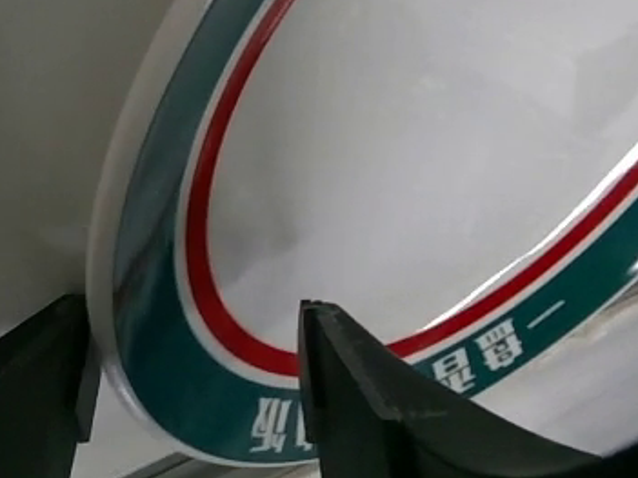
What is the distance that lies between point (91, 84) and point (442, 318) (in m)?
0.14

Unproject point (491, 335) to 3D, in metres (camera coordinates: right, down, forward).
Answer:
(0.053, 0.030, 0.233)

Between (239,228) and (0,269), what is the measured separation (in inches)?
1.86

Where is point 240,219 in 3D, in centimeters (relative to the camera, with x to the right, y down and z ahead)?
(-1.6, -0.4, 14.3)

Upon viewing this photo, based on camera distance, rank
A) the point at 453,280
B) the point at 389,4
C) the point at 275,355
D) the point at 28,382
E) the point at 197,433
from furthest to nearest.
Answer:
1. the point at 453,280
2. the point at 275,355
3. the point at 197,433
4. the point at 389,4
5. the point at 28,382

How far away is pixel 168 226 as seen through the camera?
125mm

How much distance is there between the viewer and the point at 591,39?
0.17 metres

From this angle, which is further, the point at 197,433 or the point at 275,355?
the point at 275,355

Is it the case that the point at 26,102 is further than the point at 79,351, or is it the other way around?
the point at 79,351

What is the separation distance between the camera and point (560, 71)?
0.17 meters

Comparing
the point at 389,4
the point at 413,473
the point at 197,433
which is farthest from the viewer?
the point at 197,433

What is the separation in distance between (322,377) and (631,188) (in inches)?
5.59

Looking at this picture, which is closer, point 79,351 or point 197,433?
point 79,351

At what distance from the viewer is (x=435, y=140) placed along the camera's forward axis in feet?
0.55

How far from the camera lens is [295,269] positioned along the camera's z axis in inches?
6.63

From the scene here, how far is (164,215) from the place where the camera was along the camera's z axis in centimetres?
12.1

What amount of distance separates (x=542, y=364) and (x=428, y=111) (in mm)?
179

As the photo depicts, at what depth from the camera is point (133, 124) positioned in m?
0.10

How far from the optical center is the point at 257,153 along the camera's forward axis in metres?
0.13

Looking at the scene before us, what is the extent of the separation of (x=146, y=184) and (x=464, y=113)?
8.4cm

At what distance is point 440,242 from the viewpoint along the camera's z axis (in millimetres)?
198

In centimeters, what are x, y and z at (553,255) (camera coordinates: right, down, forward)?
(7.1, 0.5, 22.8)

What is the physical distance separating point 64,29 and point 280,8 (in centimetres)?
3.4
